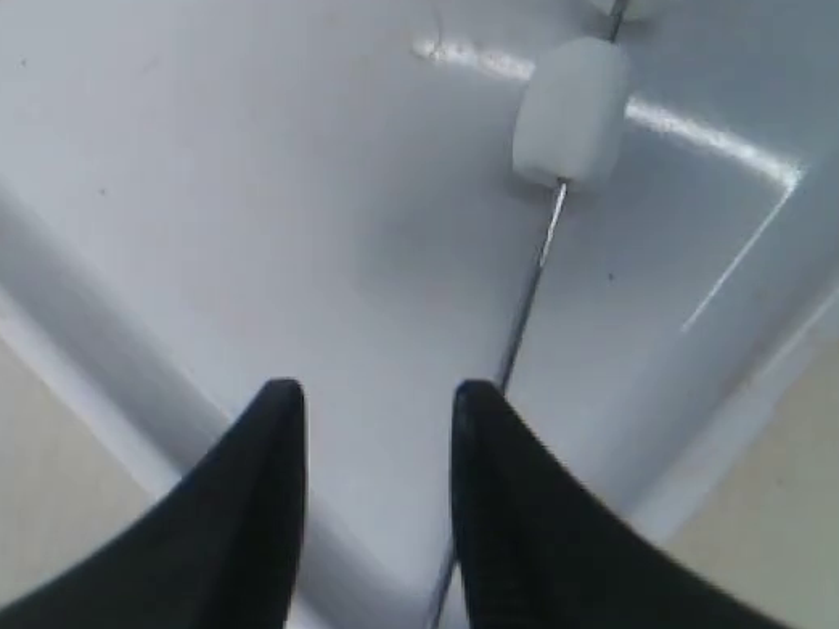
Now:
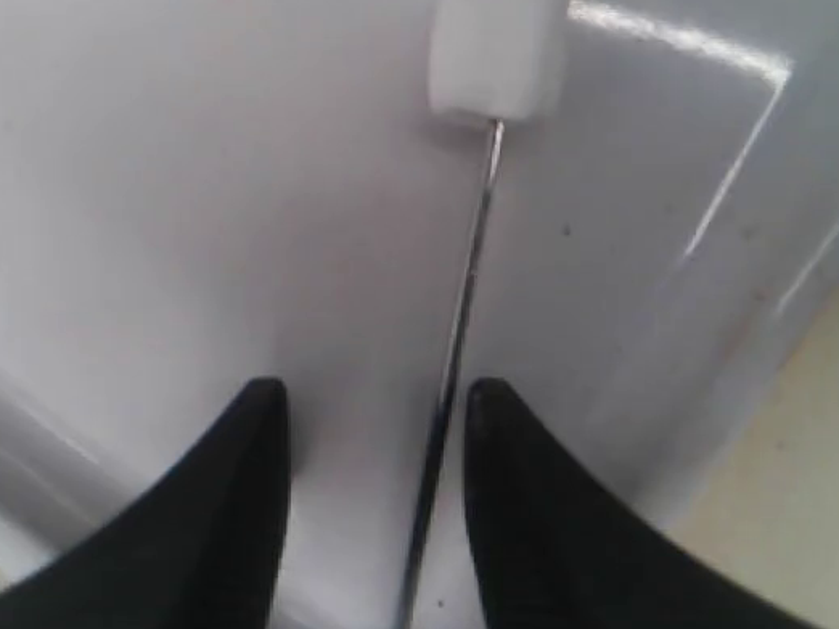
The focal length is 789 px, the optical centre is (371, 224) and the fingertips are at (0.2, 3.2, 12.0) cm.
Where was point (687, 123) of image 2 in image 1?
[713, 204]
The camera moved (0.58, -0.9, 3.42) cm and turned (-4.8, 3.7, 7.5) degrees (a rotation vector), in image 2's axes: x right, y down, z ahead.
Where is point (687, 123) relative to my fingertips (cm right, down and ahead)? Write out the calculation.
Same point in image 1: (713, 204)
Lens distortion: small
Without the rotation = (713, 204) rotated by (4.8, -3.7, -7.5) degrees = (647, 99)
Parallax in x = 647 − 687 = -40 px
Pixels from centre = 647 − 371 = 276 px
Depth = (focal length × move right − pixels from centre × move ahead) / parallax = (789 × 0.58 − 276 × 3.42) / (-40) = (457.62 − 943.92) / (-40) = -486.3 / (-40) = 12.2 cm
Right of the camera = (x − centre x) × depth / focal length = (687 − 371) × 12.2 / 789 = 4.9 cm
Down from the camera = (y − centre y) × depth / focal length = (123 − 224) × 12.2 / 789 = -1.6 cm
Offset = (right, down, depth) − fingertips = (4.9, -1.6, 12.2) − (0.2, 3.2, 12.0) = (4.7, -4.8, 0.2) cm
Between the fingers? no
